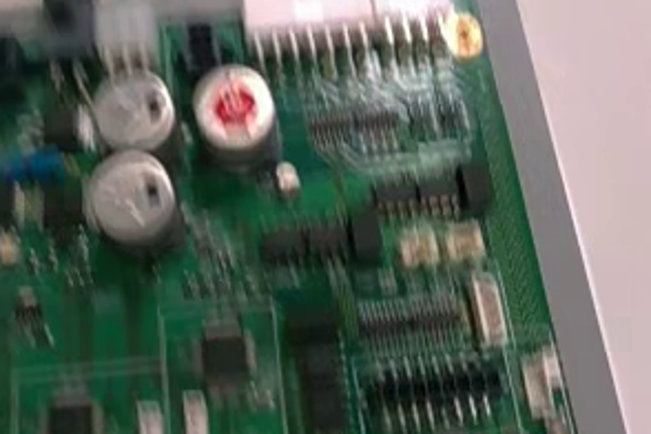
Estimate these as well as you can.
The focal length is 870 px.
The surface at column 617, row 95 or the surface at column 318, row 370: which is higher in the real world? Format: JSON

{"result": "surface at column 318, row 370"}

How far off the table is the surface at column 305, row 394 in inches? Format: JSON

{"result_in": 5.1}

